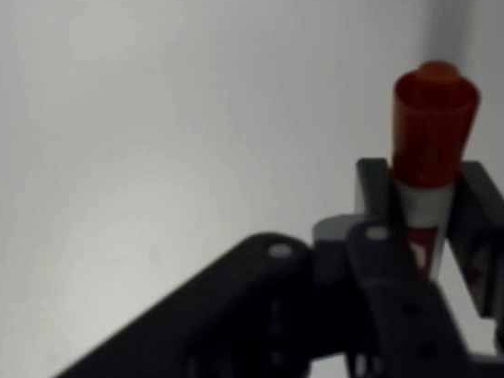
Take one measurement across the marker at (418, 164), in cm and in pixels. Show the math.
Physical span ~ 1.6 cm
Edges: (391, 158), (458, 174)
Span in the image = sqrt((458 - 391)**2 + (174 - 158)**2) = 69 px
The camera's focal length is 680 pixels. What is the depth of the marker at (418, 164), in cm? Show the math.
Depth = focal length * physical span / span in the image = 680 * 1.6 / 69 = 15.8 cm
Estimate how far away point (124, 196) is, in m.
0.287
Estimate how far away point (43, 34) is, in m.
0.277
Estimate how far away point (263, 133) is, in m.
0.285
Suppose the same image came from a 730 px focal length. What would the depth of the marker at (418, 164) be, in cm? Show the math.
Depth = focal length * physical span / span in the image = 730 * 1.6 / 69 = 16.9 cm
